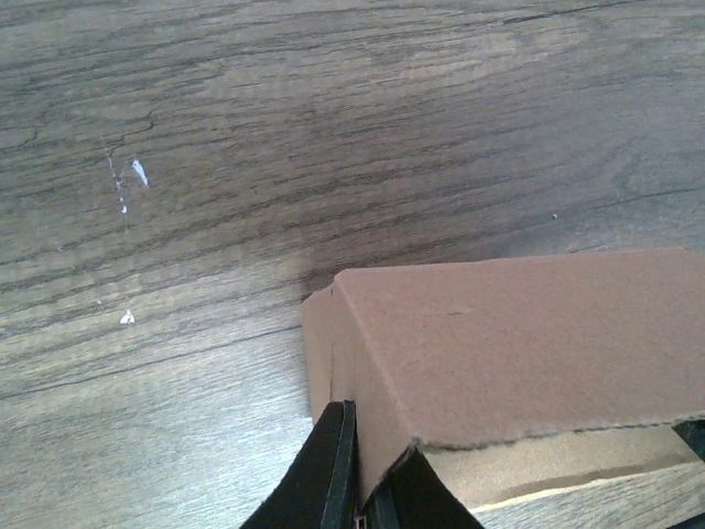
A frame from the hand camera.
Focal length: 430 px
**Estimate depth: the box at (518,342). (in inches)**
About 3.7 inches from the camera.

**What's the depth of the point at (366,442) in this frame? (in inches)**
3.1 inches or so.

**Assess if the point at (376,200) is at a larger distance from the camera than the point at (404,338). Answer yes or no.**
yes

**How far into the scene is the point at (72,268), counting from the camera? (in inches)**
The depth is 7.2 inches.

